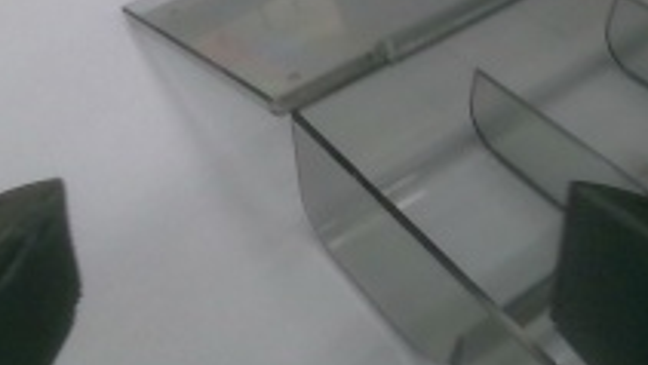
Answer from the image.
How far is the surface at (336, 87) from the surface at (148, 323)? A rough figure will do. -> ~0.08 meters
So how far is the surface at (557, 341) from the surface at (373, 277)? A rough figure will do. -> ~0.05 meters
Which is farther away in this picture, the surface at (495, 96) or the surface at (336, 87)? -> the surface at (495, 96)
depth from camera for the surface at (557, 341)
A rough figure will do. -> ~0.16 meters
